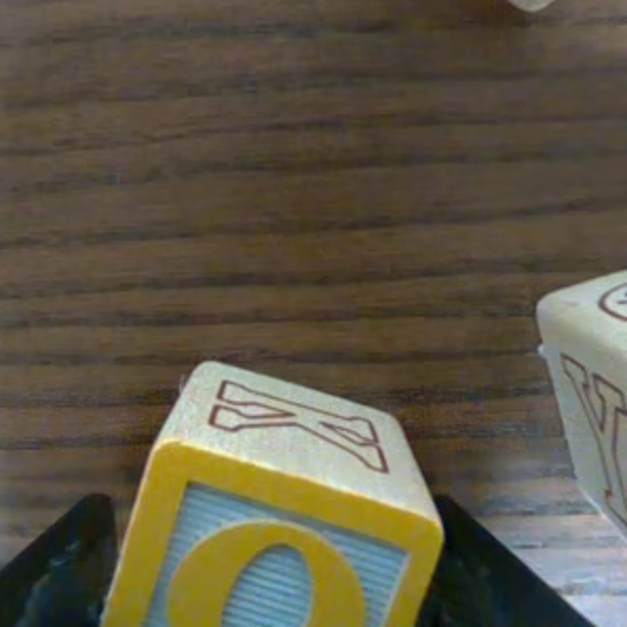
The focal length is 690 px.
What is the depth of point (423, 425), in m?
0.095
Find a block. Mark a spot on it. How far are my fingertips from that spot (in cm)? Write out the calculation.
Where the fingertips would meet: at (253, 534), depth ≈ 9.5 cm
Block: at (286, 526), depth ≈ 7.1 cm
Forward = object depth - fingertip depth = 7.1 - 9.5 = -2.4 cm
Right of the fingertips ≈ 0.4 cm
Down from the fingertips ≈ -1.0 cm
Straight-line distance = sqrt(forward^2 + right^2 + down^2) = sqrt((-2.4)^2 + 0.4^2 + (-1.0)^2) = 2.6 cm
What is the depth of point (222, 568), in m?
0.071
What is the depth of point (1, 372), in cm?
9.7
